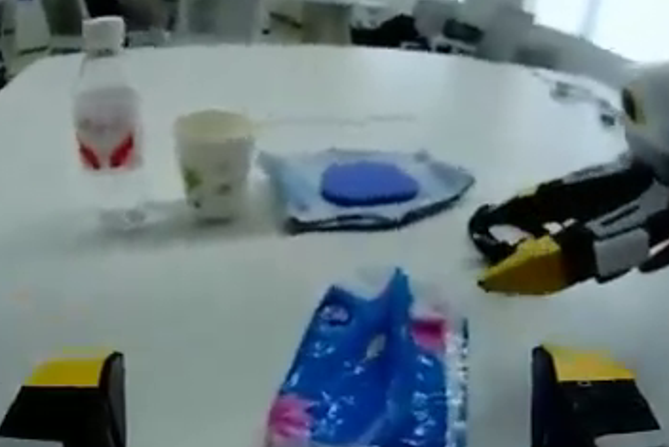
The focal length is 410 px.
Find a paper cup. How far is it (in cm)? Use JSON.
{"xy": [215, 160], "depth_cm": 31.2}
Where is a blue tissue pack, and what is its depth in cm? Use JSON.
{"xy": [373, 381], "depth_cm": 20.9}
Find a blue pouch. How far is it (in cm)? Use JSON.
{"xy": [367, 187], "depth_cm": 40.8}
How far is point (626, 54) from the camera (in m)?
1.838
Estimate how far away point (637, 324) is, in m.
0.268
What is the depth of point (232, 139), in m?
0.336
